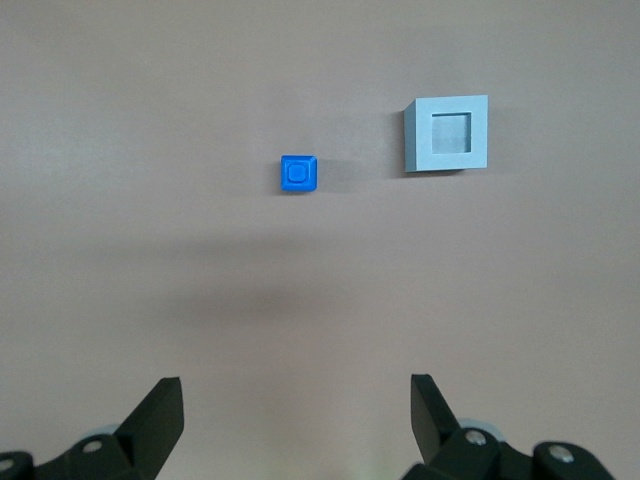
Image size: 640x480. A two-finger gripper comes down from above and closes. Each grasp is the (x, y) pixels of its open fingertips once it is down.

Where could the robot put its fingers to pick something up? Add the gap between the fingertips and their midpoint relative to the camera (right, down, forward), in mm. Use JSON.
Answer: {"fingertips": [[276, 172], [325, 174]], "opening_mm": 67, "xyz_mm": [-32, -91, 524]}

